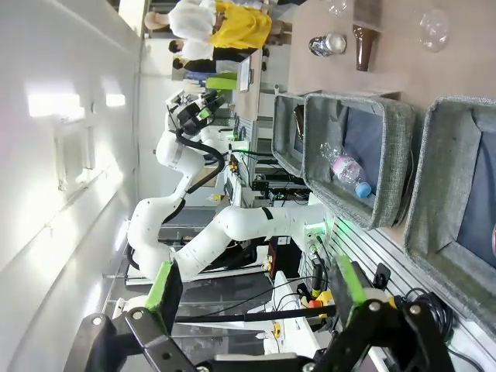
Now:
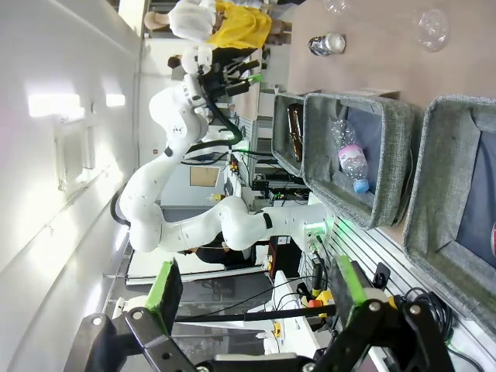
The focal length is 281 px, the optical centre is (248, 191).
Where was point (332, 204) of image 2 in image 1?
[332, 205]
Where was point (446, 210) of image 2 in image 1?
[446, 210]
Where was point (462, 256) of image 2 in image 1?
[462, 257]
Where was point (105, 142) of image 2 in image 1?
[104, 142]
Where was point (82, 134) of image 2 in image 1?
[82, 134]
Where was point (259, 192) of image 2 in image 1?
[259, 192]
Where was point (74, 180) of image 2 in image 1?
[73, 180]
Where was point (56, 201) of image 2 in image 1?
[56, 201]
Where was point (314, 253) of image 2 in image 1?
[314, 253]
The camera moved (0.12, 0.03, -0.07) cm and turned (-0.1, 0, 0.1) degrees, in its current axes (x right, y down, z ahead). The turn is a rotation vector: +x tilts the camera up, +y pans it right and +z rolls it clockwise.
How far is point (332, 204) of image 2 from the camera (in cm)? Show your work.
Same point in image 1: (332, 205)
Lens distortion: small
Corrected for the turn = (332, 205) rotated by (0.1, 0, -0.1) degrees = (332, 204)
Disparity in x = 332 − 332 = 0 px, too small to triangulate
Estimated depth ≈ 58.0 cm
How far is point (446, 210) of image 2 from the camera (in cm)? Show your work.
Same point in image 1: (446, 210)
Lens distortion: too large to triangulate
Estimated depth ≈ 34.0 cm
